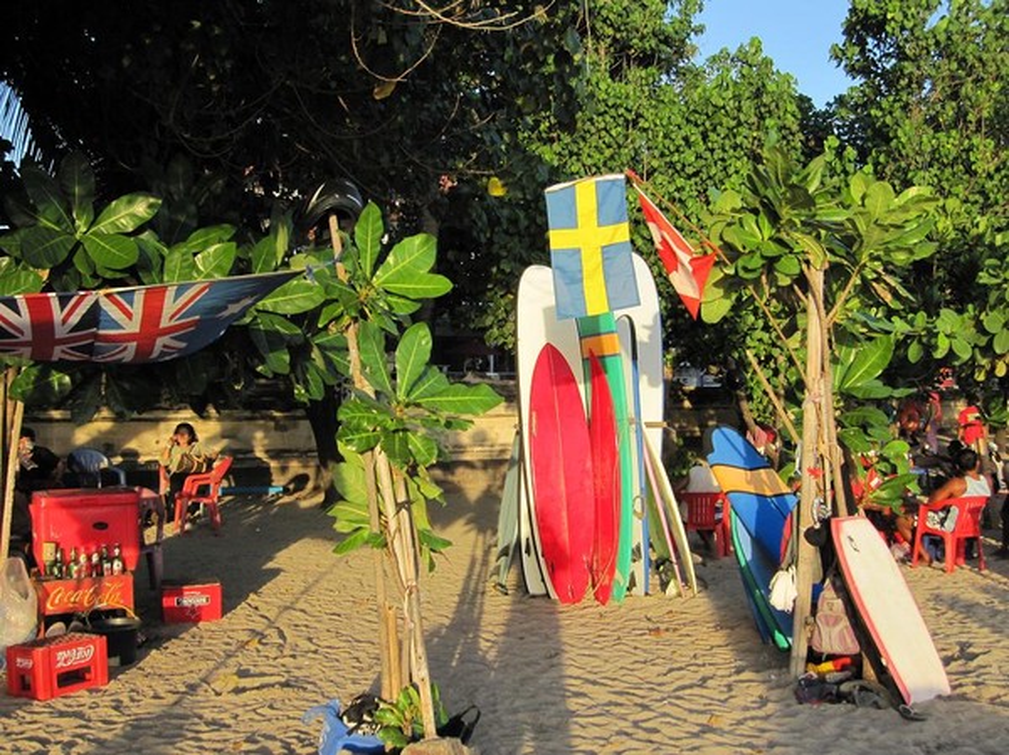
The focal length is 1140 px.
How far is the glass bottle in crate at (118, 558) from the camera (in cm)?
762.3
